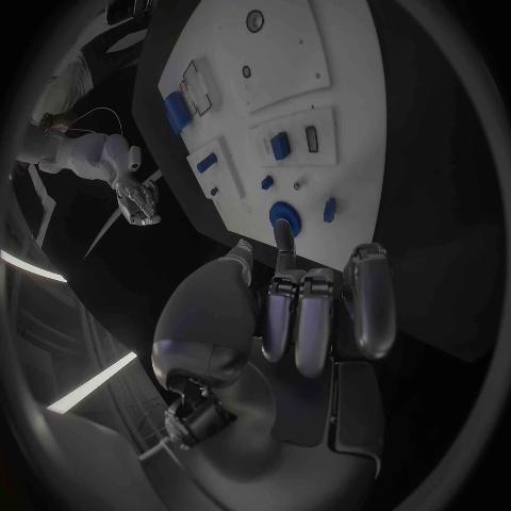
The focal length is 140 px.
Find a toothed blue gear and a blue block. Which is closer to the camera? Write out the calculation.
Toothed blue gear: at (281, 210), depth ≈ 22.8 cm
Blue block: at (279, 144), depth ≈ 14.0 cm
Compare the depths: 14.0 < 22.8
Answer: blue block
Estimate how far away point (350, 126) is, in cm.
9.9
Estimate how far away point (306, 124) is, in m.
0.121
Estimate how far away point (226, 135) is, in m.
0.204
